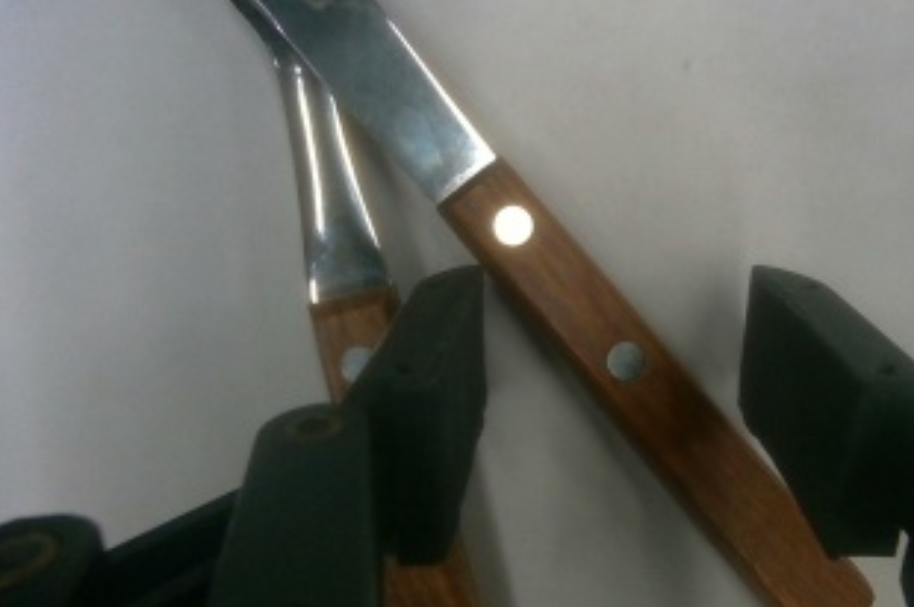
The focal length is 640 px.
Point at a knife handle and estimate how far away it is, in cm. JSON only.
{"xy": [697, 455], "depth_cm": 10.4}
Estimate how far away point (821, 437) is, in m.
0.074
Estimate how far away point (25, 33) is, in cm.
10.4
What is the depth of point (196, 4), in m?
0.105
